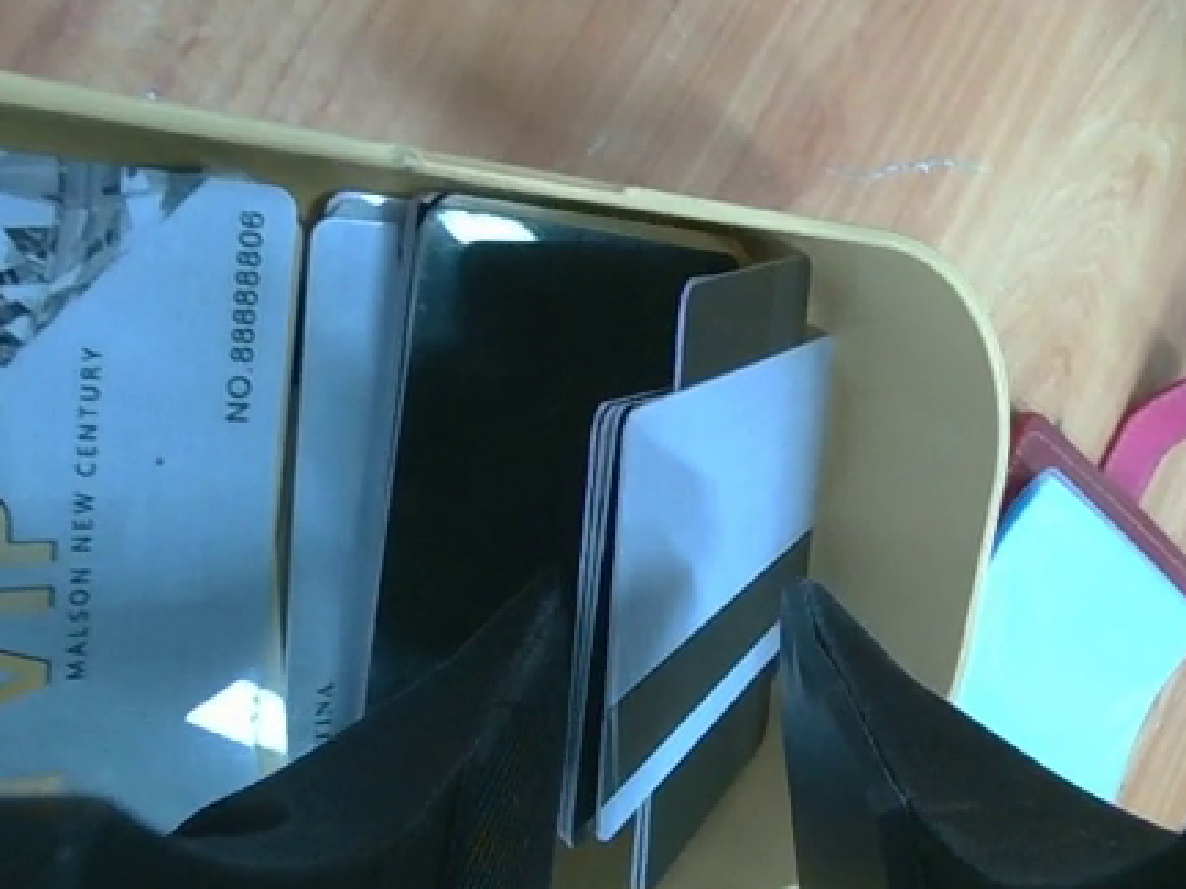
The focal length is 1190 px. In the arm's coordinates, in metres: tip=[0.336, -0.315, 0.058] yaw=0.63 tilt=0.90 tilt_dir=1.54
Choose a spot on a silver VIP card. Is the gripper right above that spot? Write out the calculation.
Silver VIP card: pixel (9, 316)
Going straight down, the gripper lands at: (676, 582)
Error right in the image ≈ -0.068 m
Error up in the image ≈ 0.035 m
Image right, in the arm's axes = (cos(yaw), sin(yaw)) = (cos(0.63), sin(0.63)) = (0.808, 0.589)
Image up, in the arm's axes = (-sin(yaw), cos(yaw)) = (-0.589, 0.808)
Move = error right · image right + error up · image up = -0.068 · (0.808, 0.589) + 0.035 · (-0.589, 0.808) = (-0.076, -0.012) m
Target = tip + move = (0.336, -0.315) + (-0.076, -0.012) = (0.260, -0.327) m
Distance to move = √((-0.076)² + (-0.012)²) = 0.077 m
Lined up (within 0.02 m)? 0.077 ≥ 0.02, so no
